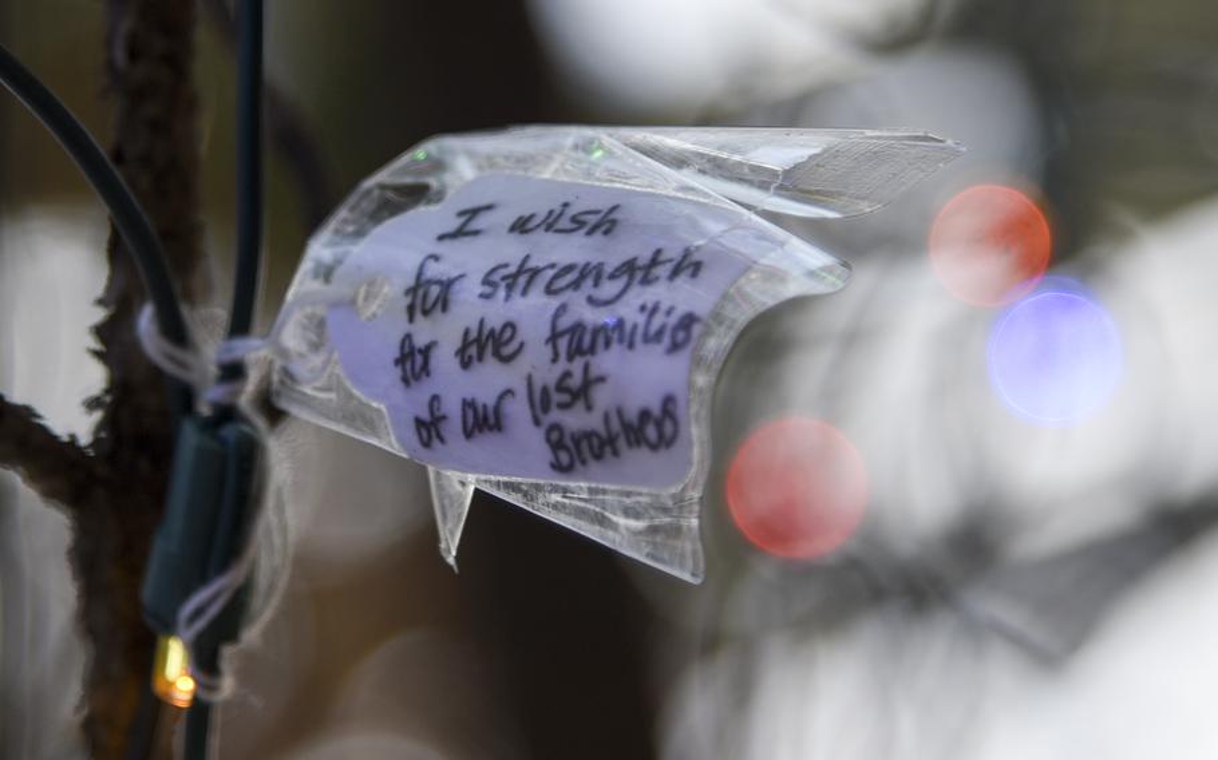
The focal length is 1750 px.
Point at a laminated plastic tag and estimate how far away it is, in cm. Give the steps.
Pixel: (569, 309)
Edge pixels: (285, 406), (954, 154)
Size in the image = √((954 − 285)² + (406 − 154)²) = 715 px
Actual size ≈ 8.1 cm
Depth = focal length × actual size ÷ size in the image = 1750 × 8.1 ÷ 715 = 19.8 cm
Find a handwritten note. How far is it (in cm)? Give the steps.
Pixel: (540, 327)
Edge pixels: (331, 339), (704, 319)
Size in the image = √((704 − 331)² + (339 − 319)²) = 374 px
Actual size ≈ 4.2 cm
Depth = focal length × actual size ÷ size in the image = 1750 × 4.2 ÷ 374 = 19.7 cm
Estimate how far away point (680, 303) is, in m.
0.185
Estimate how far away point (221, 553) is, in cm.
20.5
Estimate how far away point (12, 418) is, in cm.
21.4
